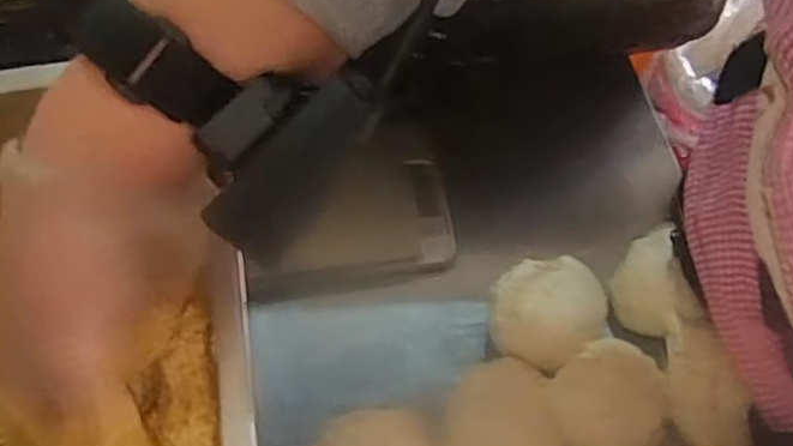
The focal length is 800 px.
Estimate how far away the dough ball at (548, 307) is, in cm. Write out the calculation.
Opposite edges: (490, 314), (608, 314)
Actual size ≈ 6.7 cm
Size in the image = 608 − 490 = 118 px
Depth = focal length × actual size ÷ size in the image = 800 × 6.7 ÷ 118 = 45.4 cm
